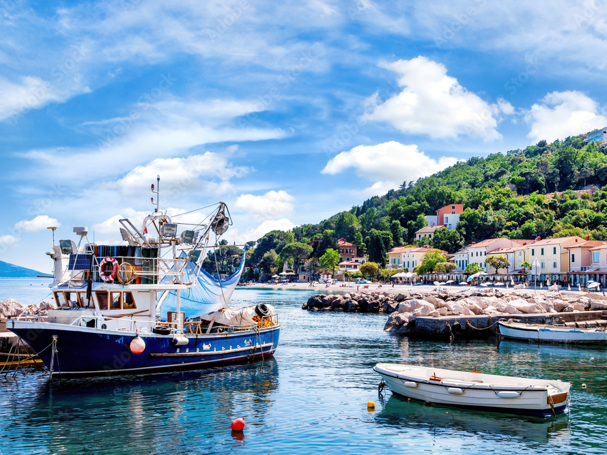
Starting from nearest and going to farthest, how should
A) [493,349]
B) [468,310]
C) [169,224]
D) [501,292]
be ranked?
[169,224] < [493,349] < [468,310] < [501,292]

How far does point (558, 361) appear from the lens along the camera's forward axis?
87.8ft

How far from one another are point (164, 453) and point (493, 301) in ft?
117

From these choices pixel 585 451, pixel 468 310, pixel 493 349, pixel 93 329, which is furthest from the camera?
pixel 468 310

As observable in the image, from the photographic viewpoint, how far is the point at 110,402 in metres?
17.9

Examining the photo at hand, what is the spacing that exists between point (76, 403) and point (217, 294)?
10422 millimetres

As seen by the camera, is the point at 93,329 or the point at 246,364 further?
the point at 246,364

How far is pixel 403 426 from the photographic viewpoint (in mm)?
15565

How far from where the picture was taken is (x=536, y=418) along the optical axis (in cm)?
1613

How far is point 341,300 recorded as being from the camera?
66.7m

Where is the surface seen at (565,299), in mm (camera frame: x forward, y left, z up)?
(48835, -25646, -7042)

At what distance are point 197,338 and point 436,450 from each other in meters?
12.9

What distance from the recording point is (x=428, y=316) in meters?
37.2

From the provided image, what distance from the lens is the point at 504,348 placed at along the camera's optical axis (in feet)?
101

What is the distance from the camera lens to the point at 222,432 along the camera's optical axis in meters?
15.1

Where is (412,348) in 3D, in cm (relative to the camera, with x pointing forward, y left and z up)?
(3112, -678, -750)

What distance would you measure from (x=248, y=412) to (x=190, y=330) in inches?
349

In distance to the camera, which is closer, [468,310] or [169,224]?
[169,224]

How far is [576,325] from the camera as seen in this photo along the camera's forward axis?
122 ft

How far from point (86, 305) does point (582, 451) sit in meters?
19.4

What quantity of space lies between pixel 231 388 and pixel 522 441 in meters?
11.3

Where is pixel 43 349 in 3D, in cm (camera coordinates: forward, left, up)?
(2034, 1035, -487)

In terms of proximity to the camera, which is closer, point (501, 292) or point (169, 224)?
point (169, 224)
